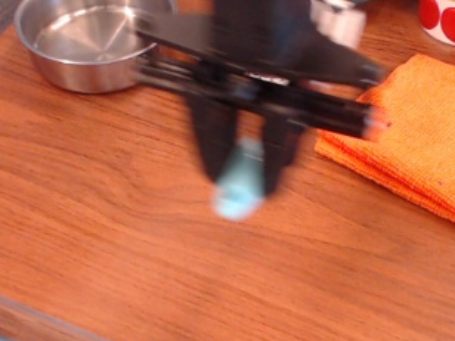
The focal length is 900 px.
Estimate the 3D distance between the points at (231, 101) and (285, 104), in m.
0.028
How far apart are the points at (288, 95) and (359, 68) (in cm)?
3.0
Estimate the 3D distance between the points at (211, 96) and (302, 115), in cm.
3.7
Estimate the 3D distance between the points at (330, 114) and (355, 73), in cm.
2.1
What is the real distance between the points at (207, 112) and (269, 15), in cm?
5.5
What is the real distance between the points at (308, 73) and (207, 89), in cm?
4.2
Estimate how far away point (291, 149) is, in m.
0.353
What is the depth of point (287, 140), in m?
0.351
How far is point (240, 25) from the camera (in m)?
0.326
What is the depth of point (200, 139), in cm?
36.8
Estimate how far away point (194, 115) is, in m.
0.360
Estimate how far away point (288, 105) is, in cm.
34.3
